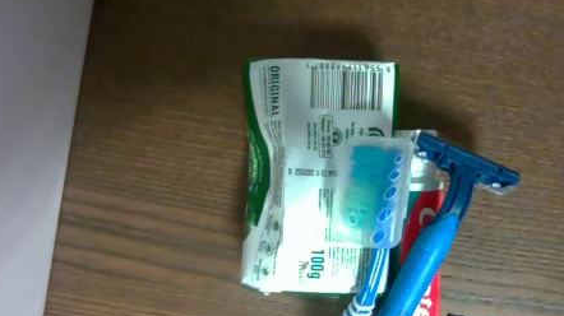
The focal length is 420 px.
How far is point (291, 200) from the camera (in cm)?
14.9
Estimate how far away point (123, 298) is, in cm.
18.8
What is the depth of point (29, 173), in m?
0.157
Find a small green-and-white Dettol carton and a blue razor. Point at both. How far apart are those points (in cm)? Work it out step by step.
Small green-and-white Dettol carton: pixel (320, 102), depth ≈ 14.6 cm
Blue razor: pixel (474, 171), depth ≈ 14.7 cm
Offset in the image plane ≈ 6.0 cm
Depth offset = 14.7 - 14.6 = 0.1 cm
Distance = sqrt(offset in the image plane^2 + depth offset^2) = sqrt(6.0^2 + 0.1^2) = 6.0 cm
